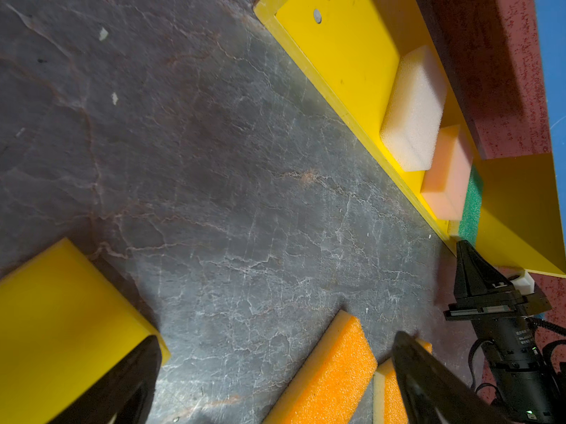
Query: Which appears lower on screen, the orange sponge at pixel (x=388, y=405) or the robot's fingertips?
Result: The orange sponge at pixel (x=388, y=405).
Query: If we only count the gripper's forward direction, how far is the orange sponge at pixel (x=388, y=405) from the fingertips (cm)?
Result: 8.8 centimeters.
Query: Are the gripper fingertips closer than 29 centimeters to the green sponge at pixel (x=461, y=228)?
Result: No.
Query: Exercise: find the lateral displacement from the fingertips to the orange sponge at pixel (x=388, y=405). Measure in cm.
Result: Right 13.0 centimeters.
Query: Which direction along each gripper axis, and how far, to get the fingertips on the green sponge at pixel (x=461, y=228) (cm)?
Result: Right 28.8 centimeters / down 10.0 centimeters / forward 25.1 centimeters.
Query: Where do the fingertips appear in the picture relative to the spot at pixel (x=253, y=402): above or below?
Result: Above.
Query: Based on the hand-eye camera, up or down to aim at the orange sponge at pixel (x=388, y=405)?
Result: Down.
